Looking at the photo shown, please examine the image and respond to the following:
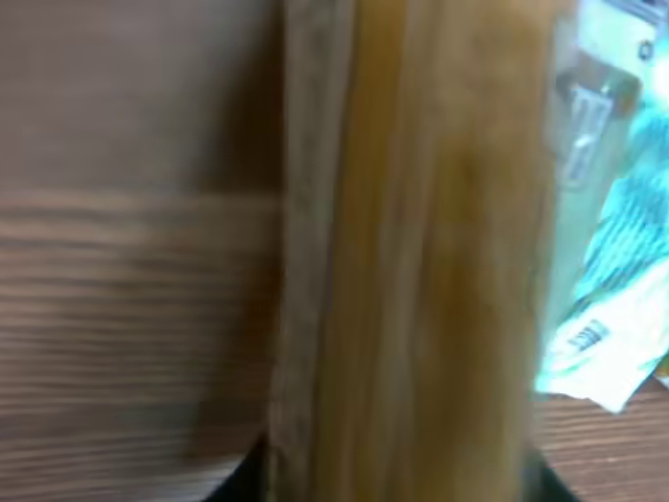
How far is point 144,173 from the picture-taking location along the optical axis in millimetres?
152

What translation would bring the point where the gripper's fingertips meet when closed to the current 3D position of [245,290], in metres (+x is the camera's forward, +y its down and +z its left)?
(0.067, -0.020, 0.039)

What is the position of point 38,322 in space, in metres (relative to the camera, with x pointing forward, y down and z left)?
(0.158, 0.024, 0.097)

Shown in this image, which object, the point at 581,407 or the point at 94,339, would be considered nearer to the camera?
the point at 94,339

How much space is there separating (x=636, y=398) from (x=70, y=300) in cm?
22.7

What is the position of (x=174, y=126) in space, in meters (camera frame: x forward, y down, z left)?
(0.150, -0.040, 0.050)

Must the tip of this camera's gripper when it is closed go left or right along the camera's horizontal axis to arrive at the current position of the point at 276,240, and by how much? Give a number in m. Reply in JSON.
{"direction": "left", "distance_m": 0.028}

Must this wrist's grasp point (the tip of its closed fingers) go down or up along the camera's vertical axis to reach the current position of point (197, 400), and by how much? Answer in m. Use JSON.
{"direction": "down", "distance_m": 0.020}

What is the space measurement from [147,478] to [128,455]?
1.2 cm

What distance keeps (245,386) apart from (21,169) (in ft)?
0.330

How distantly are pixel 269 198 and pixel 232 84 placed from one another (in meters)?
0.038

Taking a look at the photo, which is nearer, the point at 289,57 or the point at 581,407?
the point at 289,57

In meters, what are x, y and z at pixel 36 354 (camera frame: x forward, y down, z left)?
(0.160, 0.035, 0.099)

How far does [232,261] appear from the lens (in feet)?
0.523

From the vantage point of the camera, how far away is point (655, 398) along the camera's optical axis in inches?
7.39

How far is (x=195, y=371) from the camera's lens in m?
0.166

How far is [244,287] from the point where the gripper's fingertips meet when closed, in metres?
0.080

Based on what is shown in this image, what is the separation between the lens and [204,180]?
0.153m

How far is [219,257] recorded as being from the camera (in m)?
0.159

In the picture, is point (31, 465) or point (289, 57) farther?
point (31, 465)

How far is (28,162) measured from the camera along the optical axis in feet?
0.486

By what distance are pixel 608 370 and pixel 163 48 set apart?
0.183m

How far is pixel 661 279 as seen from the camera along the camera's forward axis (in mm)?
141

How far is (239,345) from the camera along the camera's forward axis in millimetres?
165

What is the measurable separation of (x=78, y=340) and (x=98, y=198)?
0.049 metres
